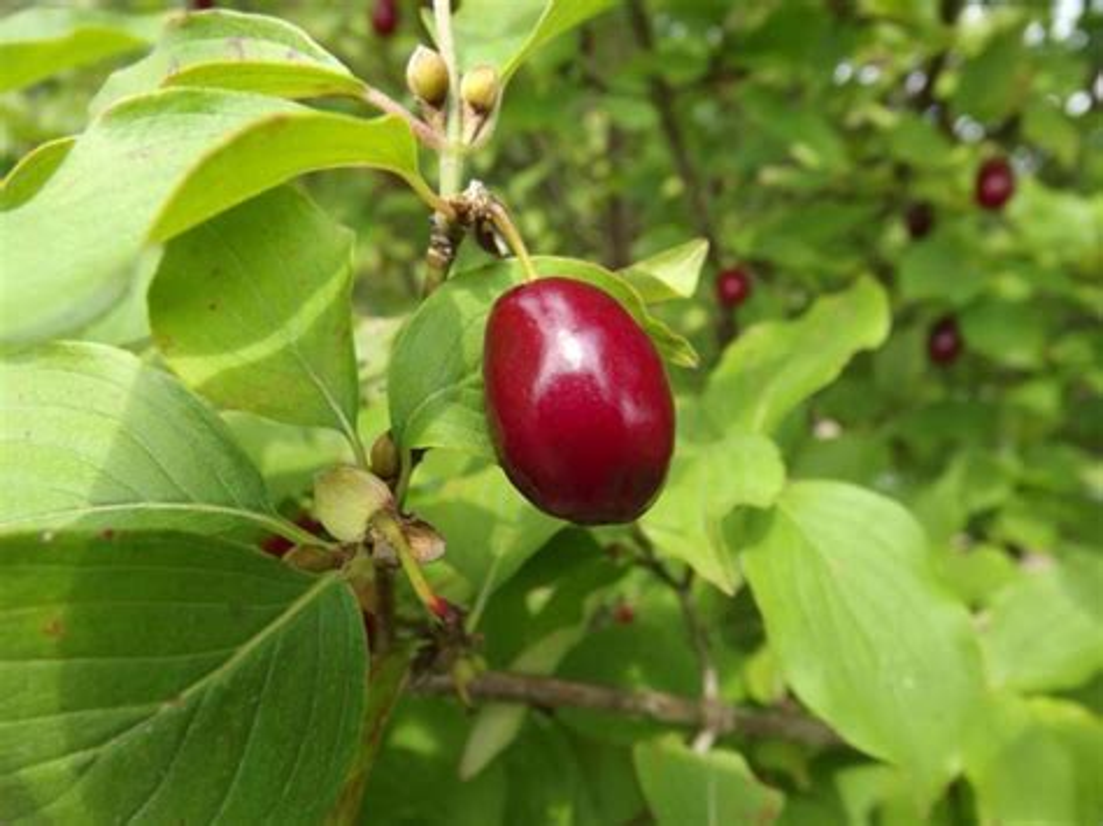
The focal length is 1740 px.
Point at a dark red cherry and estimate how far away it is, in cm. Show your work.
Pixel: (575, 401)
Edge pixels: (534, 282), (617, 522)
Apparent size = sqrt((617 - 534)^2 + (522 - 282)^2) = 254 px
True size: about 1.8 cm
Depth = focal length * true size / apparent size = 1740 * 1.8 / 254 = 12.3 cm
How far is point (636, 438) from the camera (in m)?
0.12
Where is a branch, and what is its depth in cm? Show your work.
Pixel: (634, 703)
Edge pixels: (415, 680), (838, 741)
Apparent size = sqrt((838 - 415)^2 + (741 - 680)^2) = 427 px
True size: about 4.4 cm
Depth = focal length * true size / apparent size = 1740 * 4.4 / 427 = 17.9 cm
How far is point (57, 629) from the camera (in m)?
0.12
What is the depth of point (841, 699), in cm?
17.0
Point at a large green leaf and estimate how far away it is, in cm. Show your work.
Pixel: (866, 627)
Edge pixels: (787, 489), (950, 775)
Apparent size = sqrt((950 - 787)^2 + (775 - 489)^2) = 329 px
True size: about 3.4 cm
Depth = focal length * true size / apparent size = 1740 * 3.4 / 329 = 18.0 cm
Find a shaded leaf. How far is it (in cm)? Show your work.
Pixel: (264, 312)
Edge pixels: (222, 215), (312, 424)
Apparent size = sqrt((312 - 222)^2 + (424 - 215)^2) = 228 px
True size: about 1.8 cm
Depth = focal length * true size / apparent size = 1740 * 1.8 / 228 = 13.7 cm
